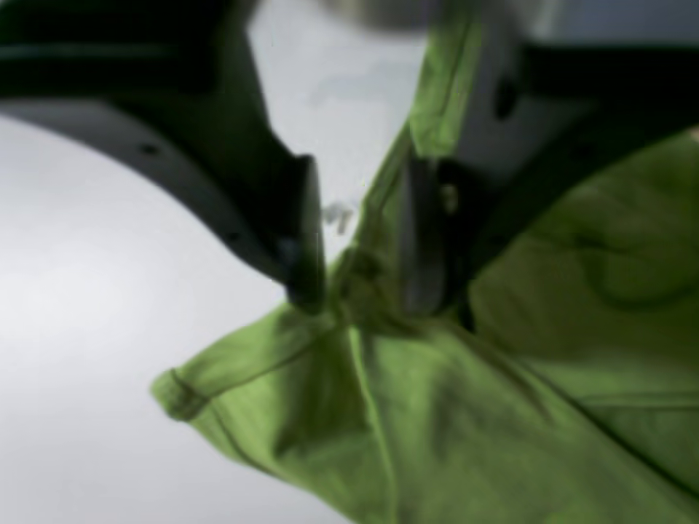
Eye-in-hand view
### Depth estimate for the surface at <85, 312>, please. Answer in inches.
6.5 inches

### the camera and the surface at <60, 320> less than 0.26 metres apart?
Yes

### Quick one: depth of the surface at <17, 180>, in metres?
0.180 metres

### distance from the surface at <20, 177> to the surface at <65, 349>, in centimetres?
8.2 centimetres

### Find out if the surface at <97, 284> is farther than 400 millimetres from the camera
No

